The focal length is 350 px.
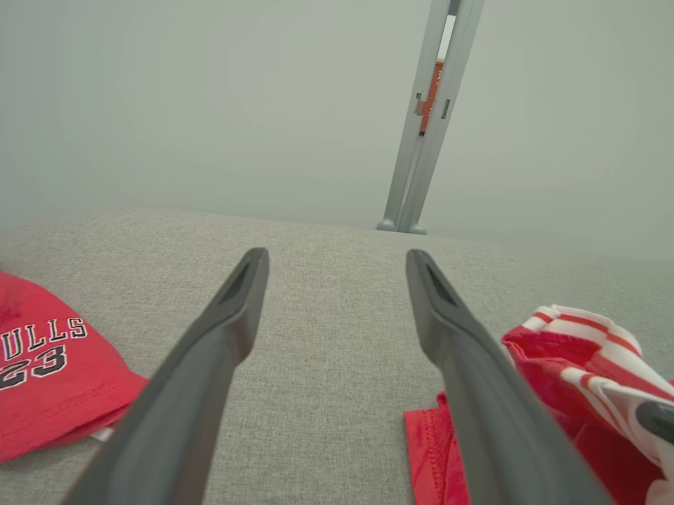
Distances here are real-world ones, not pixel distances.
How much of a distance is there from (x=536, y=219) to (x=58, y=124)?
989 mm

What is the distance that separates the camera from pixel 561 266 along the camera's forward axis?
16.50 inches

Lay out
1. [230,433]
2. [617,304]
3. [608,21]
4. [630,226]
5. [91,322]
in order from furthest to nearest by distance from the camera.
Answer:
[630,226]
[608,21]
[617,304]
[91,322]
[230,433]

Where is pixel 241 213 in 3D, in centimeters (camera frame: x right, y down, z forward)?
(-20.6, -8.5, 73.1)

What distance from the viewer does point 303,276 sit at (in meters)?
0.319

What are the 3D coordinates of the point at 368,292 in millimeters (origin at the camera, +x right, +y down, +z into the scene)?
(29, 35, 312)

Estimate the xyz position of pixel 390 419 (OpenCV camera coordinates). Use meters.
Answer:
(0.032, 0.103, 0.214)

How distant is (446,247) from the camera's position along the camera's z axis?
1.377 feet

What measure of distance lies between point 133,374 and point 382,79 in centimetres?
58.9

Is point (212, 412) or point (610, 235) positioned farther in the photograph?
point (610, 235)

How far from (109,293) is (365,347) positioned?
210 millimetres

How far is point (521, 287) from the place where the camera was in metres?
0.356

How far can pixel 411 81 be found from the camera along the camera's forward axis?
603 millimetres

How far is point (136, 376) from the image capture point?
197 millimetres

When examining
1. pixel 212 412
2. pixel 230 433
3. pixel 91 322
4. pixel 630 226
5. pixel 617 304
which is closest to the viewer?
pixel 212 412

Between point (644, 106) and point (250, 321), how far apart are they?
2.792ft

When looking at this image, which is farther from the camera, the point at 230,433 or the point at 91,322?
the point at 91,322

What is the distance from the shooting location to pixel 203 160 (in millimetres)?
665

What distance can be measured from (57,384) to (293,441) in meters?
0.134

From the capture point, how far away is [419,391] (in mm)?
232

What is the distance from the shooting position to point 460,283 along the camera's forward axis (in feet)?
1.131

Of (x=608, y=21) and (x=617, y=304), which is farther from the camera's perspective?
(x=608, y=21)

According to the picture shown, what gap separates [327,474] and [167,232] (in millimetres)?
287
